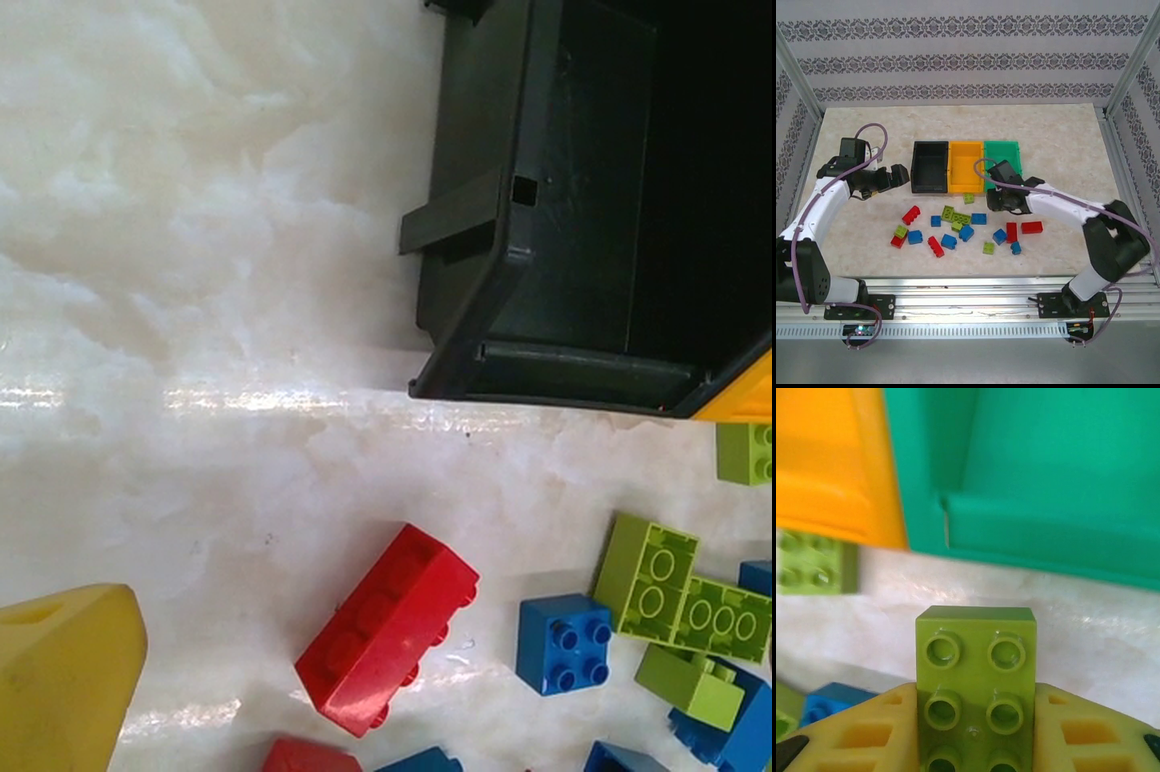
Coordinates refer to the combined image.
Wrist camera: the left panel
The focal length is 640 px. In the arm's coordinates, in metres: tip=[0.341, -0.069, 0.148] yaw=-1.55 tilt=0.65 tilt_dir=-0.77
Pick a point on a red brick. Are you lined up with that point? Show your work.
Red brick: at (387, 628)
Going straight down, the gripper lands at: (265, 487)
Gap right in the image ≈ 0.032 m
Gap up in the image ≈ -0.044 m
Image right, in the arm's axes = (cos(yaw), sin(yaw)) = (cos(-1.55), sin(-1.55)) = (0.021, -1.000)
Image up, in the arm's axes = (-sin(yaw), cos(yaw)) = (1.000, 0.021)
Move = gap right × image right + gap up × image up = 0.032 × (0.021, -1.000) + (-0.044) × (1.000, 0.021) = (-0.043, -0.033) m
Goal = tip + move = (0.341, -0.069) + (-0.043, -0.033) = (0.298, -0.102) m
Length of the move = √((-0.043)² + (-0.033)²) = 0.054 m
Lined up (within 0.02 m)? 0.054 ≥ 0.02, so no
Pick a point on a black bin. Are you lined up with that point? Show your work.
Black bin: at (625, 194)
Going straight down, the gripper lands at: (265, 487)
Gap right in the image ≈ 0.147 m
Gap up in the image ≈ 0.117 m
Image right, in the arm's axes = (cos(yaw), sin(yaw)) = (cos(-1.55), sin(-1.55)) = (0.021, -1.000)
Image up, in the arm's axes = (-sin(yaw), cos(yaw)) = (1.000, 0.021)
Move = gap right × image right + gap up × image up = 0.147 × (0.021, -1.000) + 0.117 × (1.000, 0.021) = (0.120, -0.145) m
Goal = tip + move = (0.341, -0.069) + (0.120, -0.145) = (0.461, -0.214) m
Length of the move = √(0.120² + (-0.145)²) = 0.188 m
Lined up (within 0.02 m)? 0.188 ≥ 0.02, so no
